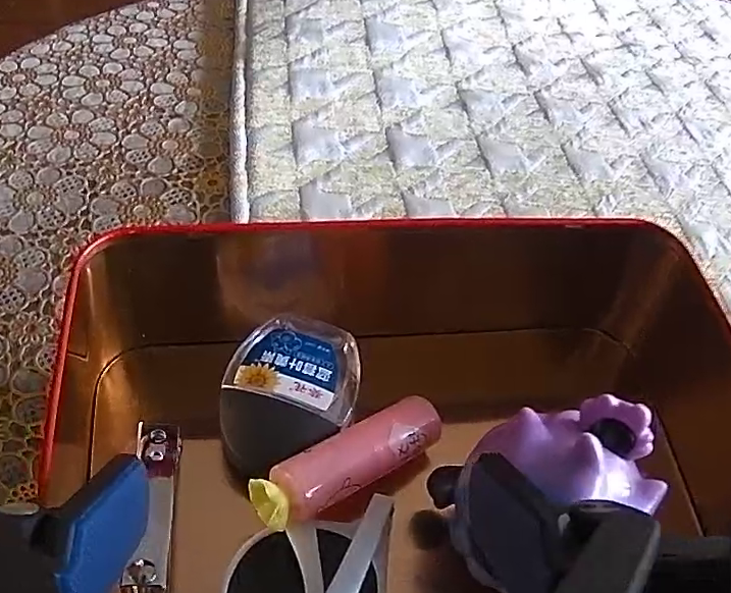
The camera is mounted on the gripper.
Point (x=351, y=467) lies at roughly 20.1 centimeters from the camera.
The depth of point (x=294, y=95) is 35.7 centimeters.
Between point (x=383, y=198) and point (x=481, y=424), the more distant from the lens is point (x=383, y=198).
Of the pair point (x=461, y=81) and point (x=560, y=388), the one farther out is point (x=461, y=81).
Going straight from point (x=294, y=95) to point (x=351, y=467) covers 21.4 centimeters.
The camera is separated from point (x=441, y=405) by 24.4 centimeters.
Straight-line distance, point (x=441, y=405) to point (x=383, y=198): 10.7 centimeters.
